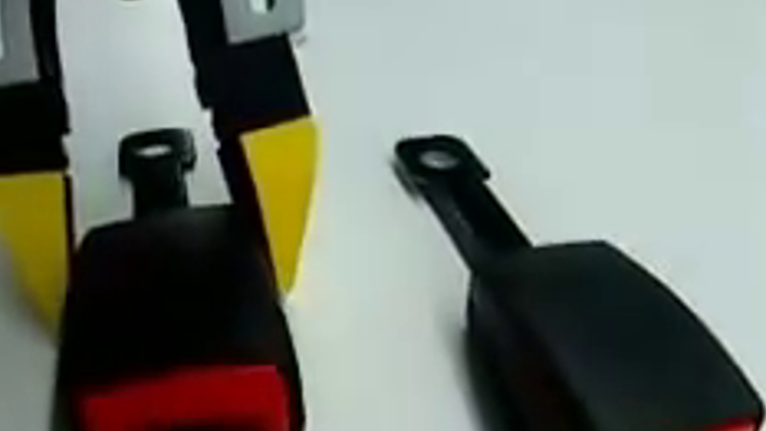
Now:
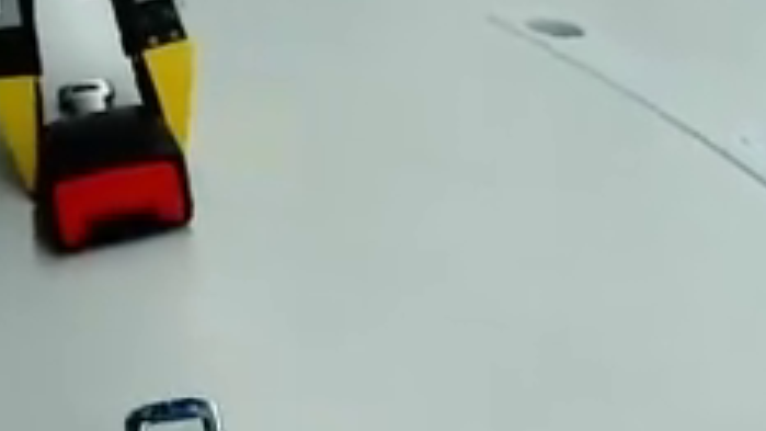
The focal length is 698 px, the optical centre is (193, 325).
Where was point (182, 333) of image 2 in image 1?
out of view
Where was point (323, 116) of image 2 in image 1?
[731, 219]
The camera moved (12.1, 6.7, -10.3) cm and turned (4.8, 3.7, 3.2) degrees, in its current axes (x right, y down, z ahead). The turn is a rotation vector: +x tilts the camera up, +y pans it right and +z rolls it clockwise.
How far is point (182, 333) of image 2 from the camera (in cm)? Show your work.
In image 1: out of view, so can't triangulate
Depth by eye: about 20.8 cm
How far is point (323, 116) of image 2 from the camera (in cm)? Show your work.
In image 1: (731, 219)
Lens distortion: too large to triangulate
Depth by eye: about 31.7 cm
